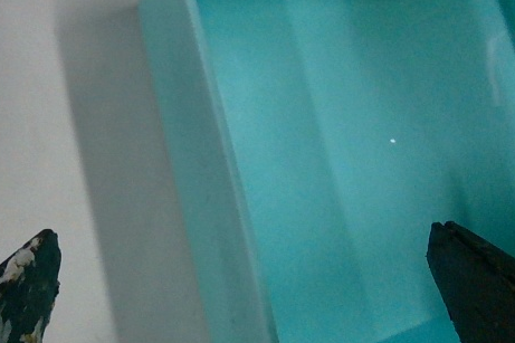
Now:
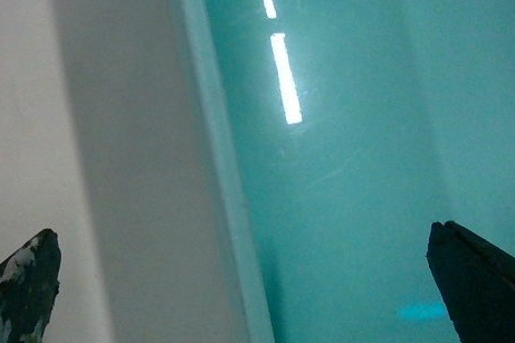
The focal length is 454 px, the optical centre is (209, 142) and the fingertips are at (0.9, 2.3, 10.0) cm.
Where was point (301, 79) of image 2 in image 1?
[239, 114]
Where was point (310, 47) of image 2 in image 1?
[244, 92]
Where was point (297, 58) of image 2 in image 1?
[238, 100]
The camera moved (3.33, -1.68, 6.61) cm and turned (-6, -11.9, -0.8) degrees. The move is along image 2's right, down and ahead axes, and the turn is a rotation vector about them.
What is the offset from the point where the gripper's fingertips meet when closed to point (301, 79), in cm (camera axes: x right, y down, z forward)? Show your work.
Same point in image 1: (239, 114)
Lens distortion: small
With the camera's turn undone = (239, 114) rotated by (6, 11.9, 0.8) degrees = (338, 65)
Disparity in x = 338 − 301 = 37 px
Pixels from centre = 338 − 209 = 129 px
Depth = (focal length × move right − pixels from centre × move ahead) ÷ disparity = (454 × 3.33 − 129 × 6.61) ÷ 37 = (1511.82 − 852.69) ÷ 37 = 659.13 ÷ 37 = 17.8 cm
Right of the camera = (x − centre x) × depth ÷ focal length = (301 − 209) × 17.8 ÷ 454 = 3.6 cm
Down from the camera = (y − centre y) × depth ÷ focal length = (79 − 142) × 17.8 ÷ 454 = -2.5 cm
Offset = (right, down, depth) − fingertips = (3.6, -2.5, 17.8) − (0.9, 2.3, 10.0) = (2.7, -4.8, 7.8) cm
Between the fingers? no
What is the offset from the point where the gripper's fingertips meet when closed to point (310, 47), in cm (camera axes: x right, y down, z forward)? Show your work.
Same point in image 1: (244, 92)
Lens distortion: small
With the camera's turn undone = (244, 92) rotated by (6, 11.9, 0.8) degrees = (345, 41)
Disparity in x = 345 − 310 = 35 px
Pixels from centre = 345 − 209 = 136 px
Depth = (focal length × move right − pixels from centre × move ahead) ÷ disparity = (454 × 3.33 − 136 × 6.61) ÷ 35 = (1511.82 − 898.96) ÷ 35 = 612.86 ÷ 35 = 17.5 cm
Right of the camera = (x − centre x) × depth ÷ focal length = (310 − 209) × 17.5 ÷ 454 = 3.9 cm
Down from the camera = (y − centre y) × depth ÷ focal length = (47 − 142) × 17.5 ÷ 454 = -3.7 cm
Offset = (right, down, depth) − fingertips = (3.9, -3.7, 17.5) − (0.9, 2.3, 10.0) = (3.0, -6.0, 7.5) cm
Between the fingers? no
